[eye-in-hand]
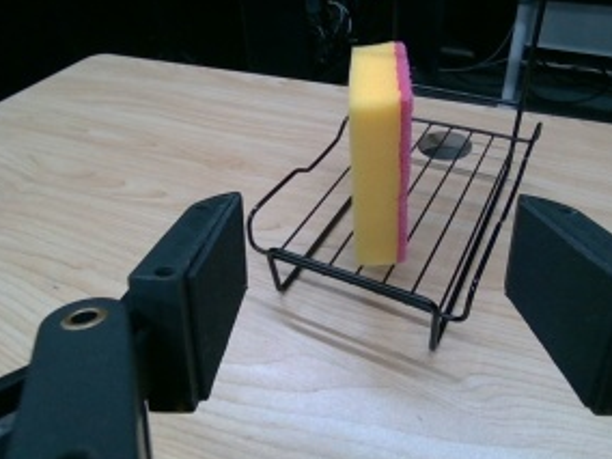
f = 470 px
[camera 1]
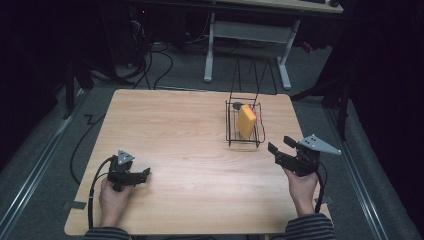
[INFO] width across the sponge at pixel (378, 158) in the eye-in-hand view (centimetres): 3
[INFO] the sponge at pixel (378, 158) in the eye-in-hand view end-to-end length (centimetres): 13
